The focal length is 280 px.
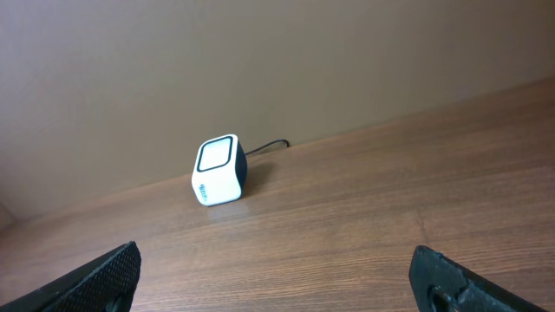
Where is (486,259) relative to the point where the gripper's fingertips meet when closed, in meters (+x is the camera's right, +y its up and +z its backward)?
(0.197, -0.063, -0.165)

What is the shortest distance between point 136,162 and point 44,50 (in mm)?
309

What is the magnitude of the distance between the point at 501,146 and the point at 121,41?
0.70 meters

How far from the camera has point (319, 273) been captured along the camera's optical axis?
31.1 centimetres

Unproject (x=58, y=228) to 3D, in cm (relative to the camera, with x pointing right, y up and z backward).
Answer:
(-54.5, -18.5, -70.2)

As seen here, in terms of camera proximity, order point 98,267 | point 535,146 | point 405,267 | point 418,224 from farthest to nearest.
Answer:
point 535,146 > point 418,224 > point 405,267 > point 98,267

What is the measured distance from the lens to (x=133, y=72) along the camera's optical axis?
60.8 cm

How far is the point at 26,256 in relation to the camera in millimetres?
623

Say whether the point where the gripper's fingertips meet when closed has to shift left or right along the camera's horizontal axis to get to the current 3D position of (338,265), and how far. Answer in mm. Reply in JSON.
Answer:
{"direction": "right", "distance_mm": 71}

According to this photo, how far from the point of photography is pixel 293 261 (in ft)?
1.12

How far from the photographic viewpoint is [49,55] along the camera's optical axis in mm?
611

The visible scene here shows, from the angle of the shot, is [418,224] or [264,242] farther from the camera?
[264,242]

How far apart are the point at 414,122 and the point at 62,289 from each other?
0.58m

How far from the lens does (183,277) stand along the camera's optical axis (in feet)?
1.26

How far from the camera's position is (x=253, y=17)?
1.740 feet

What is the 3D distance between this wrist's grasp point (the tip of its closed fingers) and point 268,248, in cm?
29.6

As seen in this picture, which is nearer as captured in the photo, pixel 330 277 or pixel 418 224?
pixel 330 277

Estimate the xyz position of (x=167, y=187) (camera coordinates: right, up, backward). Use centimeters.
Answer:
(-26.1, -8.0, -68.4)

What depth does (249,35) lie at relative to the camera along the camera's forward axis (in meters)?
0.55

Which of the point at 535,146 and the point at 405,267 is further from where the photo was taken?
the point at 535,146

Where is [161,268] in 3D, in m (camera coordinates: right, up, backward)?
(-0.169, -0.169, -0.418)

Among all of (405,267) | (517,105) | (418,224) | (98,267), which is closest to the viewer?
(98,267)

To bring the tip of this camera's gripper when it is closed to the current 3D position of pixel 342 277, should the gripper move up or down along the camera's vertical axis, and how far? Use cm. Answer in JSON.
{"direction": "down", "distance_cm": 9.5}

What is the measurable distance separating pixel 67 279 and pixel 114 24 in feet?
2.11

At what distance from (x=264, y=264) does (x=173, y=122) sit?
433mm

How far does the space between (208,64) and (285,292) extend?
0.46m

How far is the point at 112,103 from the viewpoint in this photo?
0.65 metres
